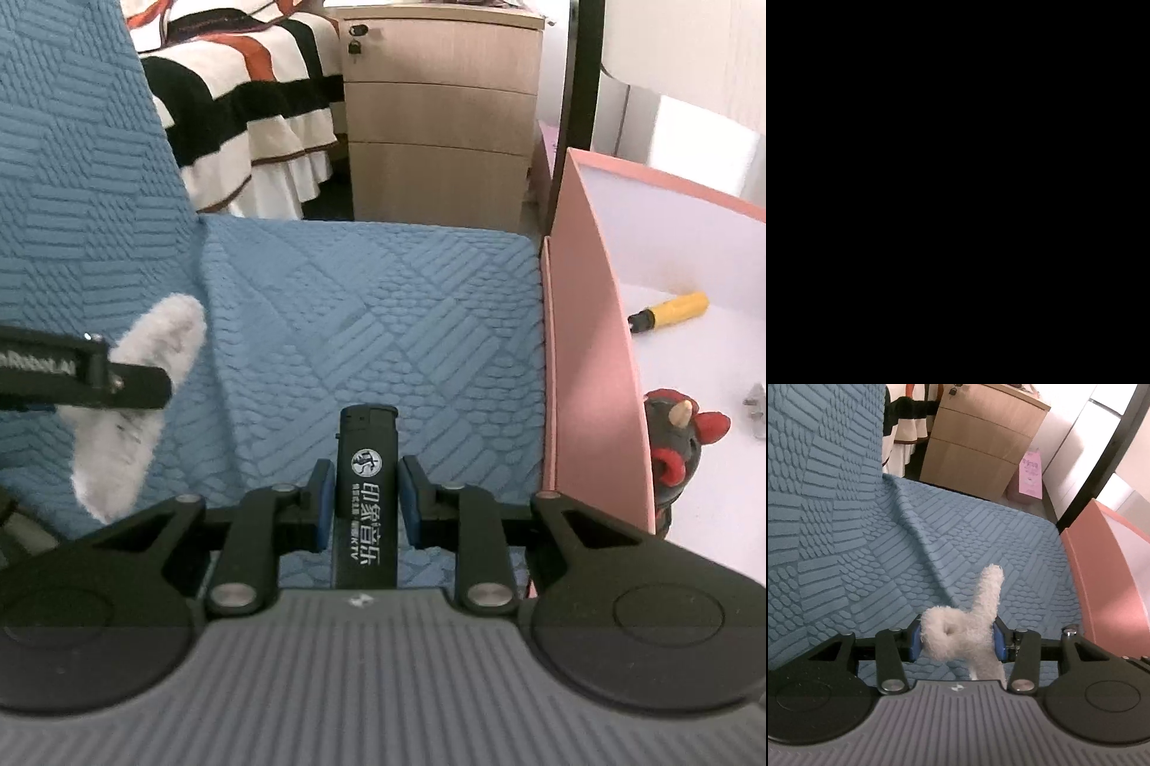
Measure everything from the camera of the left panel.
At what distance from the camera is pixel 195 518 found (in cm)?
7.9

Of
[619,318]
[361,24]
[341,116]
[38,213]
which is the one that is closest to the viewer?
[619,318]

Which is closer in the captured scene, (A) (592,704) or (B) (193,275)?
(A) (592,704)

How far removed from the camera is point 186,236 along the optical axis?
1.394 ft

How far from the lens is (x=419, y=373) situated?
301 millimetres

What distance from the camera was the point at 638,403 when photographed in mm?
130

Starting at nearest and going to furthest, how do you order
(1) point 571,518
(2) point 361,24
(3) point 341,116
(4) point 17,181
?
(1) point 571,518, (4) point 17,181, (2) point 361,24, (3) point 341,116

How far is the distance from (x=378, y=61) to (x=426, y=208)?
0.38 meters

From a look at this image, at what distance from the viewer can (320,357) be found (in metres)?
0.32

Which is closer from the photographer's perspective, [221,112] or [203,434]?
[203,434]

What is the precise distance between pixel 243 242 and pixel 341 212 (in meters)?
0.74

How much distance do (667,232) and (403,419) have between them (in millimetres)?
283

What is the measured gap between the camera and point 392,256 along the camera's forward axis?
382mm

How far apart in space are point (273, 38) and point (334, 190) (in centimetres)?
46.8

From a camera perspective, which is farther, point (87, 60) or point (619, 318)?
point (87, 60)

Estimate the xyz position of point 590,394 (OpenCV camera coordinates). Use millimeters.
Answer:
(97, 6, 187)

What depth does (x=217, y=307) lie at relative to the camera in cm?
34.1

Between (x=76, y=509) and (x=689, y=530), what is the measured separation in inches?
15.86

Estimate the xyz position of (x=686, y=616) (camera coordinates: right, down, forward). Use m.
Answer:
(0.044, 0.034, 0.045)

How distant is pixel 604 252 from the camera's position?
19.0 centimetres

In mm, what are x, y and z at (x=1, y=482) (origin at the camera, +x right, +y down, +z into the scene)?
(-277, 77, 222)

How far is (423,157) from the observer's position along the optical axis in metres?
0.88

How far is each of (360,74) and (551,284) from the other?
0.72 m
